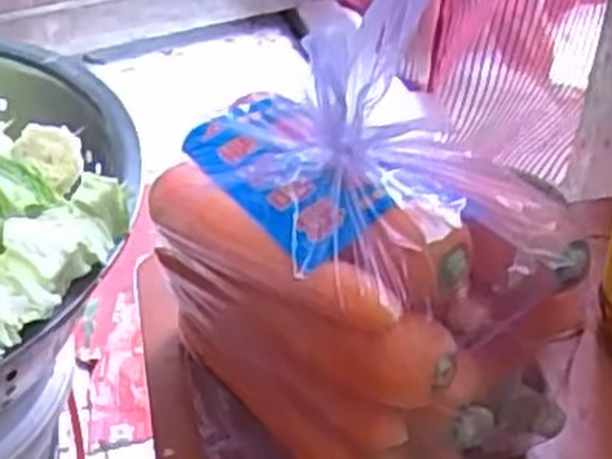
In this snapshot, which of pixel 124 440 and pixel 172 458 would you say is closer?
pixel 172 458

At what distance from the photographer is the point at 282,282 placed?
432 millimetres

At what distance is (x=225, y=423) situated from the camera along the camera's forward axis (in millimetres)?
531

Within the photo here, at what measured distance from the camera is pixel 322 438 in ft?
1.572

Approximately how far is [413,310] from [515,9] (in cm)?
142.0

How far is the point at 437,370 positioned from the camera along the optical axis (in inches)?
16.79

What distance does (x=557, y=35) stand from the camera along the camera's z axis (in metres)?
1.957

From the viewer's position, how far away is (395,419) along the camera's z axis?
438 millimetres

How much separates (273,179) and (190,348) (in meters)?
0.165

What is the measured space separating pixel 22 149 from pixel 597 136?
19.02 inches

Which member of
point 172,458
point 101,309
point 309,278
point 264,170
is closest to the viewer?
point 309,278

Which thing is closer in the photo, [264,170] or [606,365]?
[264,170]

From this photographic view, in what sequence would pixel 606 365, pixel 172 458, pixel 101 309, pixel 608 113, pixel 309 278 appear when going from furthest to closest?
pixel 101 309 > pixel 608 113 > pixel 606 365 > pixel 172 458 > pixel 309 278

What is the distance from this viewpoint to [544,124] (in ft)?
3.173

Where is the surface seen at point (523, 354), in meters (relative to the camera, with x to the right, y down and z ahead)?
(0.099, 0.058, 0.483)

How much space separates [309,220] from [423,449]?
0.114m

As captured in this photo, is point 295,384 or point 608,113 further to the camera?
point 608,113

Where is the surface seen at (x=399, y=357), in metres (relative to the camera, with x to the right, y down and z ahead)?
(0.037, 0.052, 0.416)

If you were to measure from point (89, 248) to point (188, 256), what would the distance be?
0.162ft

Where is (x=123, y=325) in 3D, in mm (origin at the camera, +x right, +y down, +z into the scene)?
(-181, 96, 966)

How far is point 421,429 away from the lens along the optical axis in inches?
17.75

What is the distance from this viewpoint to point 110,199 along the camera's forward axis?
48.2 centimetres

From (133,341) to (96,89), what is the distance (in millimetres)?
404
